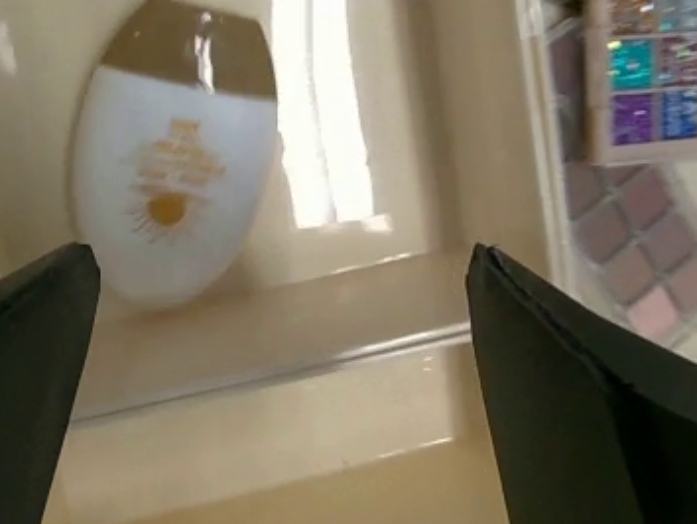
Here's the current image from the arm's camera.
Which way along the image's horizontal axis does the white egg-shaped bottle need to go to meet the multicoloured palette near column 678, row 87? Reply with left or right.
right

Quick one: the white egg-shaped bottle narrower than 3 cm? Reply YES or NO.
NO

